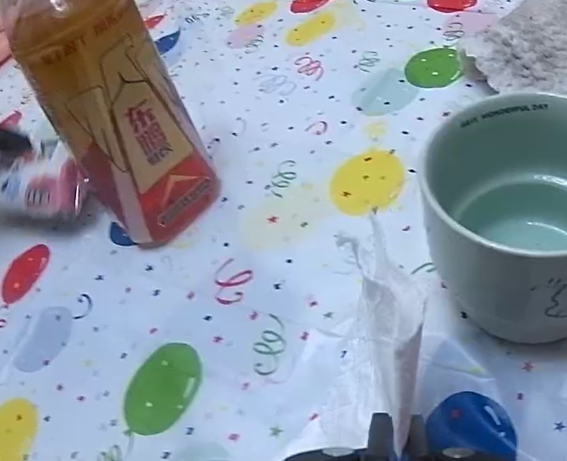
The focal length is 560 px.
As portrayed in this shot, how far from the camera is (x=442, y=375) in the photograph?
0.217 m

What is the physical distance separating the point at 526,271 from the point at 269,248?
0.503ft

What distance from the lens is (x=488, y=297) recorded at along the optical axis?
0.611 ft

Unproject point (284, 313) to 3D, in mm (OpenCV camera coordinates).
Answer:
(0, 39, 262)

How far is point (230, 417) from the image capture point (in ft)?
0.767

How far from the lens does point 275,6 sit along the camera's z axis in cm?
49.7

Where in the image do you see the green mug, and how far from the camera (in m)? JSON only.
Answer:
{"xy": [531, 226], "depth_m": 0.233}

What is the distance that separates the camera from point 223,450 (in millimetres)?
224

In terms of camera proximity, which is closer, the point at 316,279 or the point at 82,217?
the point at 316,279

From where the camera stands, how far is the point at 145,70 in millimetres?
266

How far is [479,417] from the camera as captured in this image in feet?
0.656

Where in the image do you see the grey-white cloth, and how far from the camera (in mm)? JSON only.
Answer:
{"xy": [554, 38], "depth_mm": 305}

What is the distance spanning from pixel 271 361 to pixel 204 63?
29.4 centimetres

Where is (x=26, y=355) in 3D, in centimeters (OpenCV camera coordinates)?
(-15.1, 6.6, 29.6)

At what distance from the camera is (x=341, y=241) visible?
278mm

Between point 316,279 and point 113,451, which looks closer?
point 113,451

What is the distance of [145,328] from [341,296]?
10.3 cm

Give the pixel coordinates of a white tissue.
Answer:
(388, 324)

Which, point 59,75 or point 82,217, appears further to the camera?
point 82,217

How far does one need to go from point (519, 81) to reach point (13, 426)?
1.141ft
